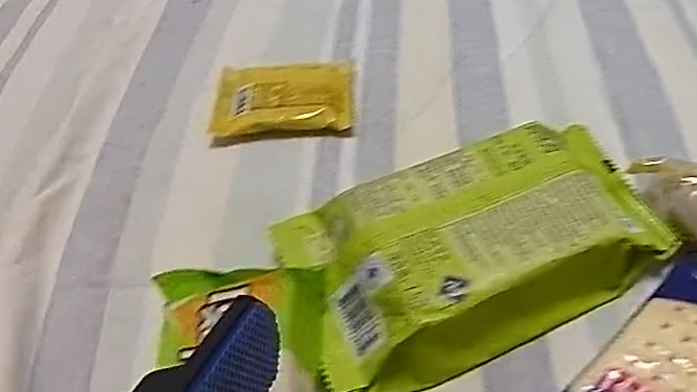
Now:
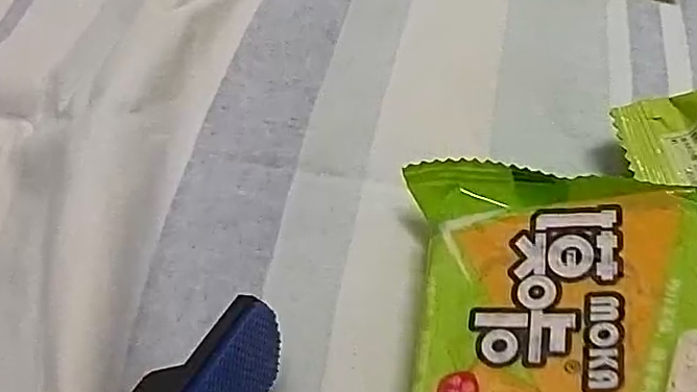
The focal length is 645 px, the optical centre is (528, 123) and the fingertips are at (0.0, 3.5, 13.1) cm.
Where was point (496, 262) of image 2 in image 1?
[191, 322]
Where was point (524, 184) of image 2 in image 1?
[209, 278]
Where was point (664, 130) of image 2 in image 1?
[305, 234]
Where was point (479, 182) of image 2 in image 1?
[189, 281]
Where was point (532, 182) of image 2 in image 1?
[212, 277]
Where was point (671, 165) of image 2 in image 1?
[307, 255]
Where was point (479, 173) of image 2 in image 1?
[188, 276]
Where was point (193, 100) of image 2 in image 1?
[51, 252]
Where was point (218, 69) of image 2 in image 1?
[65, 231]
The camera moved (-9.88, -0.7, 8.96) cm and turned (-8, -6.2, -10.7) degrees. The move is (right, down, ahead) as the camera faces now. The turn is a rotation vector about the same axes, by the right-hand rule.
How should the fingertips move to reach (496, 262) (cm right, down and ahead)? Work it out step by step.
Same point in image 1: (191, 322)
Lens distortion: too large to triangulate
Depth: about 12.6 cm
Right of the camera = (x - centre x) * depth / focal length = (496 - 528) * 12.6 / 645 = -0.6 cm
Down from the camera = (y - centre y) * depth / focal length = (262 - 123) * 12.6 / 645 = 2.7 cm
Offset = (right, down, depth) - fingertips = (-0.6, 2.7, 12.6) - (0.0, 3.5, 13.1) = (-0.6, -0.8, -0.5) cm
Would closing now pinch that exact spot? yes
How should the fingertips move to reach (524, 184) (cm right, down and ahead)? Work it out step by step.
Same point in image 1: (209, 278)
Lens distortion: too large to triangulate
Depth: about 13.8 cm
Right of the camera = (x - centre x) * depth / focal length = (524 - 528) * 13.8 / 645 = -0.1 cm
Down from the camera = (y - centre y) * depth / focal length = (184 - 123) * 13.8 / 645 = 1.3 cm
Offset = (right, down, depth) - fingertips = (-0.1, 1.3, 13.8) - (0.0, 3.5, 13.1) = (-0.1, -2.2, 0.7) cm
Would closing now pinch that exact spot? no
